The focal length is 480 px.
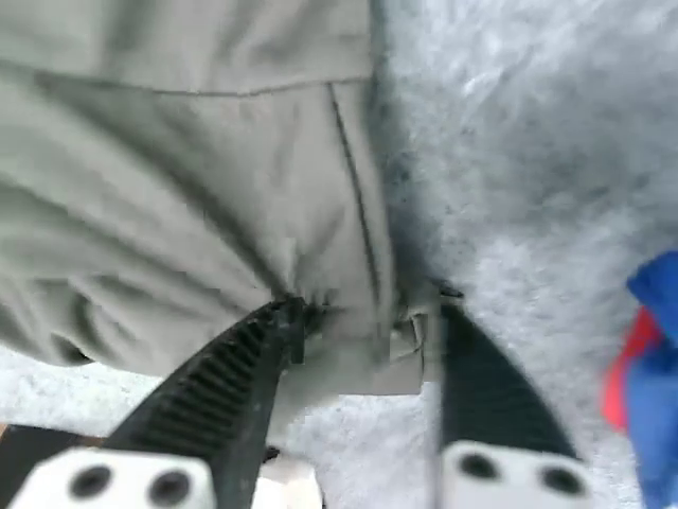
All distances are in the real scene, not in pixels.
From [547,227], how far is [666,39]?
0.057 metres

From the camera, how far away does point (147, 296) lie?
0.166 m

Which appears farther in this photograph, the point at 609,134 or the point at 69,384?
the point at 69,384

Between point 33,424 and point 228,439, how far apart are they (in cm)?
26.0

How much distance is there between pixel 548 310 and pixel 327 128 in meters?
0.105

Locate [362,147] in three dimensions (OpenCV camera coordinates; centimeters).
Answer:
(0.8, -2.6, 12.4)

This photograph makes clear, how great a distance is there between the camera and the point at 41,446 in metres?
0.273

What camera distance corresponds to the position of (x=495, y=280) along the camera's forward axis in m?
0.163

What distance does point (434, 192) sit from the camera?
0.464 feet

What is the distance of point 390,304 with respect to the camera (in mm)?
150

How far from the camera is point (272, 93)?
120 mm

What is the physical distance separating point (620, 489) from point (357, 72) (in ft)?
0.892

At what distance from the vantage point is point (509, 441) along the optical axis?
3.21 inches

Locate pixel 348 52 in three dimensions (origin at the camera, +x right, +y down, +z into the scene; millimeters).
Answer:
(4, -45, 111)

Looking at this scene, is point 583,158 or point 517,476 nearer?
point 517,476

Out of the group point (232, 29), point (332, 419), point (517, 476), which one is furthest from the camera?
point (332, 419)

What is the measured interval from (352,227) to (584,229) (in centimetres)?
7.0

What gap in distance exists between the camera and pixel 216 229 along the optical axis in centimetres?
14.3

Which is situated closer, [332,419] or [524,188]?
[524,188]

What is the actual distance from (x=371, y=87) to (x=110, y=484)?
0.099 meters

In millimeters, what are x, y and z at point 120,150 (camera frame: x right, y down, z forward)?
(-57, -27, 131)

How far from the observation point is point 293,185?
134 millimetres

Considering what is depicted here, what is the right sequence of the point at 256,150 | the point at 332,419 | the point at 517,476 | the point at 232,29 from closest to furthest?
the point at 517,476, the point at 232,29, the point at 256,150, the point at 332,419
